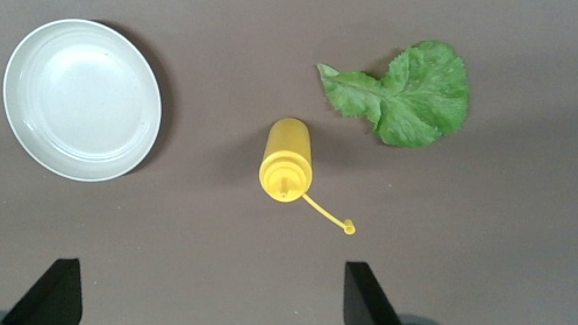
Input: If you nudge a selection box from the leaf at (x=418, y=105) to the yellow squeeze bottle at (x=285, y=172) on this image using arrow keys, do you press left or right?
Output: Left
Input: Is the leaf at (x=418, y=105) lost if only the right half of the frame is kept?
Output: No
